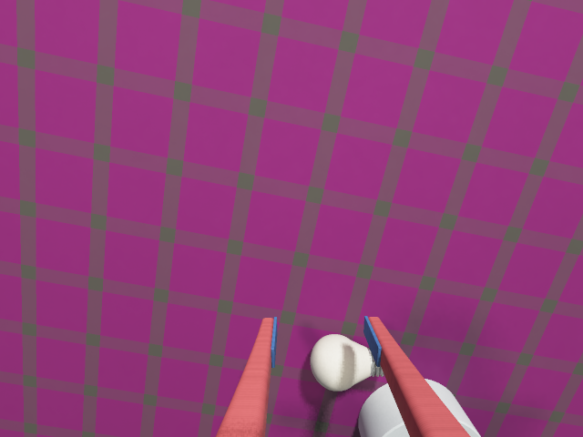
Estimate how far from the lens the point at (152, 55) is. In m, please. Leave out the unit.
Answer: 0.110
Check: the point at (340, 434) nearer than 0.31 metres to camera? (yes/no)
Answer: yes
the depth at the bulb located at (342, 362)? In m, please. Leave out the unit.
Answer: 0.118
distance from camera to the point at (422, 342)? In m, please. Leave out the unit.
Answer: 0.139
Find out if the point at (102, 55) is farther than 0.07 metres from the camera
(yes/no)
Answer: yes
